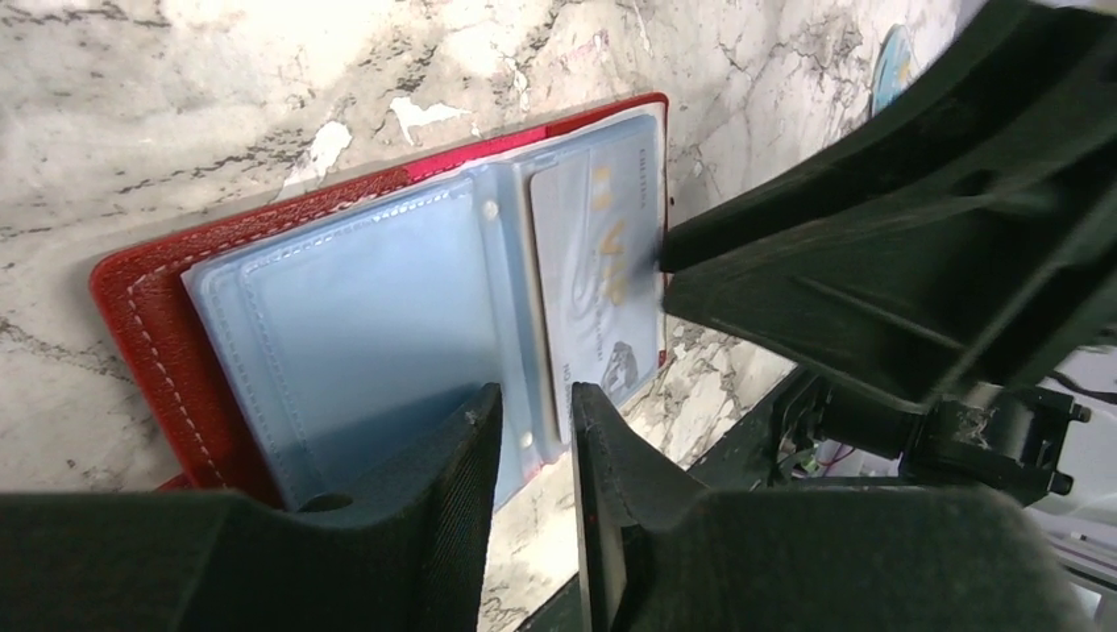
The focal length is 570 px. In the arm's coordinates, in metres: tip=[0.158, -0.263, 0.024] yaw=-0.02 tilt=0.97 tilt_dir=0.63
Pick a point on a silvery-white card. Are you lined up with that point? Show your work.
Silvery-white card: at (594, 194)
Going straight down, the gripper lands at: (508, 382)
Offset right in the picture ≈ 0.031 m
Offset up in the picture ≈ 0.048 m
Picture right, in the arm's axes = (cos(yaw), sin(yaw)) = (cos(-0.02), sin(-0.02)) = (1.000, -0.020)
Picture up, in the arm's axes = (-sin(yaw), cos(yaw)) = (0.020, 1.000)
Move = offset right × picture right + offset up × picture up = 0.031 × (1.000, -0.020) + 0.048 × (0.020, 1.000) = (0.032, 0.047) m
Target = tip + move = (0.158, -0.263) + (0.032, 0.047) = (0.190, -0.216) m
Length of the move = √(0.032² + 0.047²) = 0.057 m
Lined up (within 0.02 m)? 0.057 ≥ 0.02, so no
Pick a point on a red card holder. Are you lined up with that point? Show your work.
Red card holder: at (137, 289)
Going straight down, the gripper lands at: (508, 382)
Offset right in the picture ≈ -0.076 m
Offset up in the picture ≈ 0.042 m
Picture right, in the arm's axes = (cos(yaw), sin(yaw)) = (cos(-0.02), sin(-0.02)) = (1.000, -0.020)
Picture up, in the arm's axes = (-sin(yaw), cos(yaw)) = (0.020, 1.000)
Move = offset right × picture right + offset up × picture up = -0.076 × (1.000, -0.020) + 0.042 × (0.020, 1.000) = (-0.075, 0.044) m
Target = tip + move = (0.158, -0.263) + (-0.075, 0.044) = (0.083, -0.219) m
Length of the move = √((-0.075)² + 0.044²) = 0.087 m
Lined up (within 0.02 m)? 0.087 ≥ 0.02, so no
